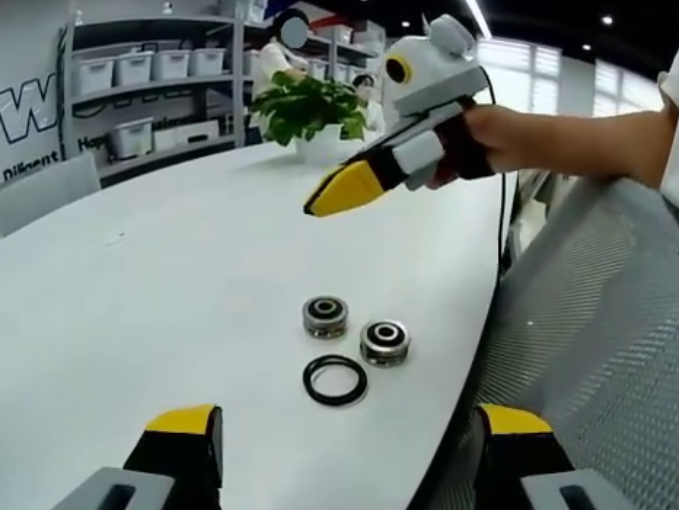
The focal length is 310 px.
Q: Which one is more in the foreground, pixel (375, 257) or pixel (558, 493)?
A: pixel (558, 493)
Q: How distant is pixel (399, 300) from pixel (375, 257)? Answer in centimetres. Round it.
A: about 10cm
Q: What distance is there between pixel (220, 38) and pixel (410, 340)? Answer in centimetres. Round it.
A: about 332cm
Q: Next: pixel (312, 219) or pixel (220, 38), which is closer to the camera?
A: pixel (312, 219)
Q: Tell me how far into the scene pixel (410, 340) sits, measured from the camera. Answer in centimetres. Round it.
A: about 24cm
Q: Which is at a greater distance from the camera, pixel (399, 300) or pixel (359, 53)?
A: pixel (359, 53)
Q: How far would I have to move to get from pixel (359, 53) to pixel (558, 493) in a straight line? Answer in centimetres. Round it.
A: about 474cm
